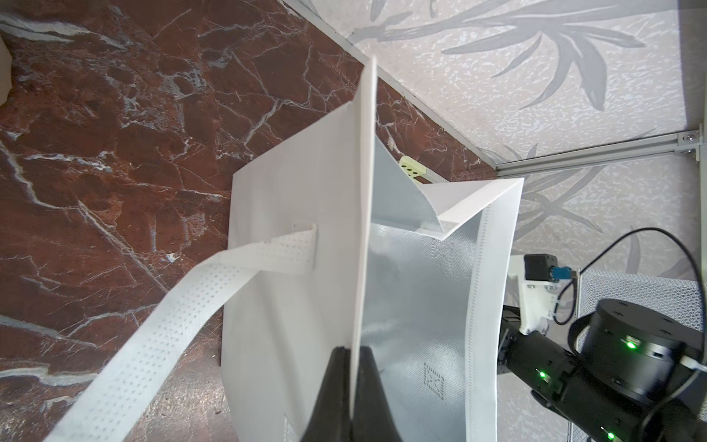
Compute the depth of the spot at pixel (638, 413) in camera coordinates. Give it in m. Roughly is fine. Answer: Looks like 0.21 metres.
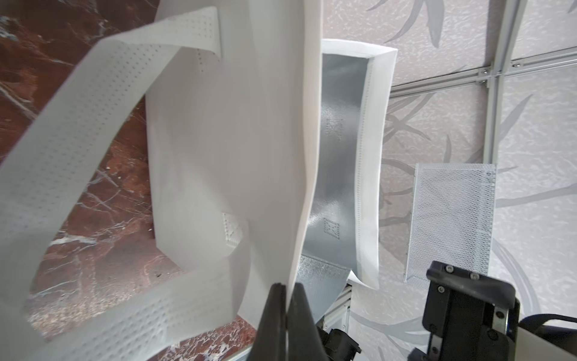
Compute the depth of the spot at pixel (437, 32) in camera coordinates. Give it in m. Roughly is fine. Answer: Looks like 0.53 metres.
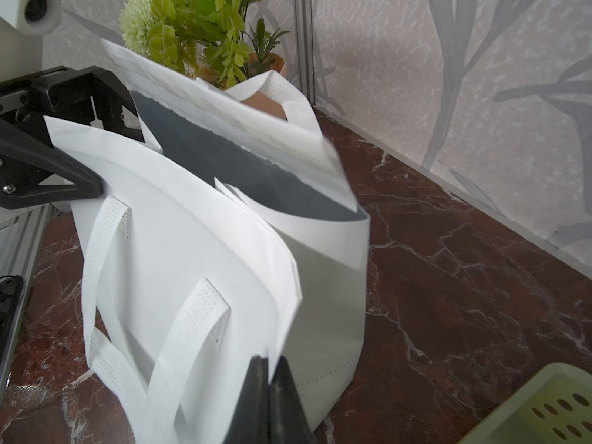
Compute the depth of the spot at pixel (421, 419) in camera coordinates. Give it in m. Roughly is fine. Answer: Looks like 0.26 metres.
